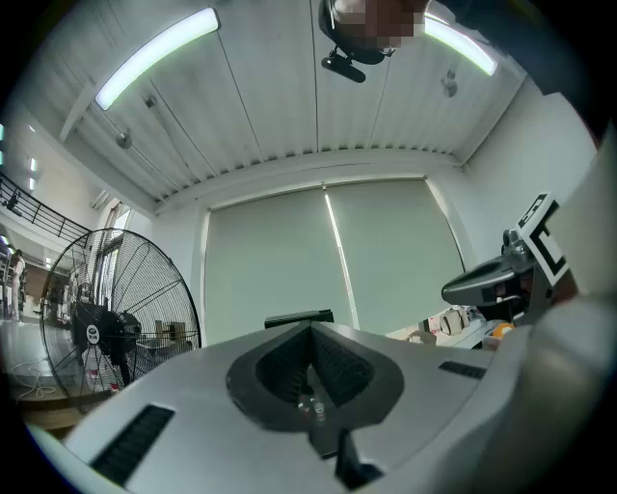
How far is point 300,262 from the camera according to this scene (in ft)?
5.600

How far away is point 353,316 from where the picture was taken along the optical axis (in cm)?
145.7

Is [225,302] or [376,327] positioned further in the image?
[225,302]

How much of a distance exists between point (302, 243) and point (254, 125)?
156.1cm

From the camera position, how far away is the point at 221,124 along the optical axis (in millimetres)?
1243

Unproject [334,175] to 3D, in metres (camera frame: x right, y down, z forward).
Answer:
(0.378, -1.047, 1.936)

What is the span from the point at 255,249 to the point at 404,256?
188.6cm

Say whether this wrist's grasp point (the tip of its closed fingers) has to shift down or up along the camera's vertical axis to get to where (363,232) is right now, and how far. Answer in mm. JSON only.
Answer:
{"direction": "up", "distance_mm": 259}

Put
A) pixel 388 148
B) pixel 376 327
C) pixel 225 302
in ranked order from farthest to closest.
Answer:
pixel 388 148, pixel 225 302, pixel 376 327

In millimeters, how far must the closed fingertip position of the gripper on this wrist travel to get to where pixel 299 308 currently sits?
1556

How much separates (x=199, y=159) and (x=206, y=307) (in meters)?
2.024

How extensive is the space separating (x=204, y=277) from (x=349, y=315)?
1.904 meters

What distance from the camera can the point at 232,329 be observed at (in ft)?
4.910

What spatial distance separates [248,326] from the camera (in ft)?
4.926

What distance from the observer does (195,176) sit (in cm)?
179.9

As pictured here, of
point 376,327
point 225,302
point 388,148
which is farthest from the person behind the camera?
point 388,148

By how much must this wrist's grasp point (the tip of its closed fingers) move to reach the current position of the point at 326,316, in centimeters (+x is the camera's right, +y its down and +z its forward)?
(10.3, 35.6, 70.5)

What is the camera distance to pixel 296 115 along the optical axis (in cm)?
133.8

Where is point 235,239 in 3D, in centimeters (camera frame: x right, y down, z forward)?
(-98.7, -11.7, 188.0)

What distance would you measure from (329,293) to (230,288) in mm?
1200

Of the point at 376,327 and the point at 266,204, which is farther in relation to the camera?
the point at 266,204

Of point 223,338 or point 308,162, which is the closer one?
point 223,338

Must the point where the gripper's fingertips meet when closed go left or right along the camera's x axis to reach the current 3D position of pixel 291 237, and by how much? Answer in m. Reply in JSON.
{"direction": "left", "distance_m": 0.209}

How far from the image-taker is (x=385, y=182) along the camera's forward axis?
6.607 ft

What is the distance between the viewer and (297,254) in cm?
174.5

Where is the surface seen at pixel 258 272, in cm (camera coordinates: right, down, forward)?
(-59.1, 29.6, 170.6)

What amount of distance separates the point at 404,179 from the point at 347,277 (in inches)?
75.14
